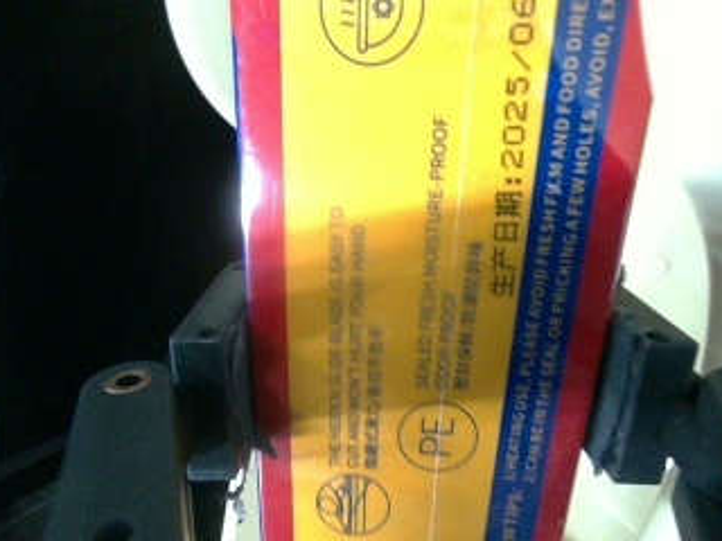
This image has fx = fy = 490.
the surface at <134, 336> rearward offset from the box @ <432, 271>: 75.0 centimetres.
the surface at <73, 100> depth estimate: 70.0 centimetres.
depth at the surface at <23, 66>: 66.3 centimetres.
